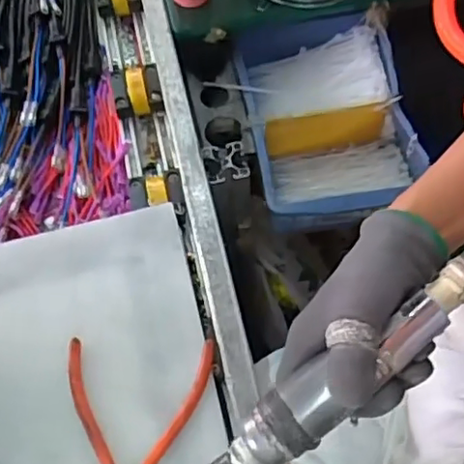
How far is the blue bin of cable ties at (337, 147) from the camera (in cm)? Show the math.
Edges: (309, 21), (353, 222)
Real size ~ 21.9 cm
Size in pixels = sqrt((353 - 309)**2 + (222 - 21)**2) = 206 px
Focal length ~ 620 px
Depth = focal length * real size / size in pixels = 620 * 21.9 / 206 = 65.9 cm
